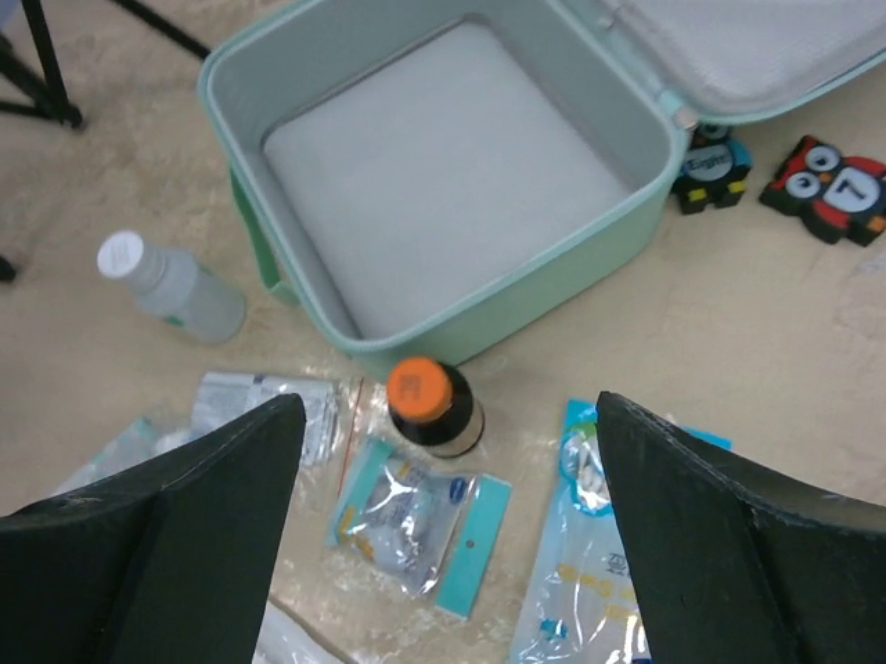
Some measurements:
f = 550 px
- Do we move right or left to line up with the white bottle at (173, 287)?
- Aligning the TCP with the white bottle at (173, 287) requires a shift to the left.
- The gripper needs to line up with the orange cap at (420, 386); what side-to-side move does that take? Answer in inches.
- The left/right gap between the gripper fingers and the orange cap at (420, 386) measures 0.6 in to the left.
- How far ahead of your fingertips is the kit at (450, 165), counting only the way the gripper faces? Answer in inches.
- The forward distance from the fingertips along the gripper's pointing direction to the kit at (450, 165) is 10.4 in.
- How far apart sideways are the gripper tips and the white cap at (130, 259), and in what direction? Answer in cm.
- The lateral shift required before the jaws line up with the white cap at (130, 259) is 17.7 cm to the left.
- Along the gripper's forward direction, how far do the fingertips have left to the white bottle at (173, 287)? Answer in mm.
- The white bottle at (173, 287) lies ahead of the gripper tips, along the gripper axis, by 147 mm.
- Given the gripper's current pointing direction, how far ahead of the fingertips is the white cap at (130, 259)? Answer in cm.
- Only counting the approach direction, the white cap at (130, 259) is forward of the fingertip plane by 14.3 cm.
